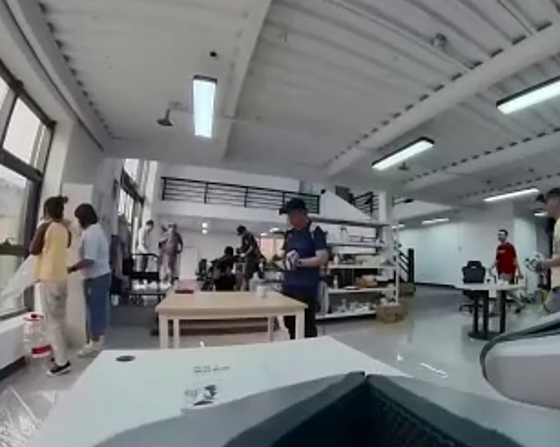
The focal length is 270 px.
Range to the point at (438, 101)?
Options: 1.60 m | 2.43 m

2.43 m

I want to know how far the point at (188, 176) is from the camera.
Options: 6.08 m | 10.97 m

6.08 m

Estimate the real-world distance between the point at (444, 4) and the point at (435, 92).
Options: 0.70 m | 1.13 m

1.13 m

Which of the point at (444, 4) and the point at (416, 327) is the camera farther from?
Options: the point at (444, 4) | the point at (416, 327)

the point at (416, 327)

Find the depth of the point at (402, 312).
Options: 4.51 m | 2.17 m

4.51 m

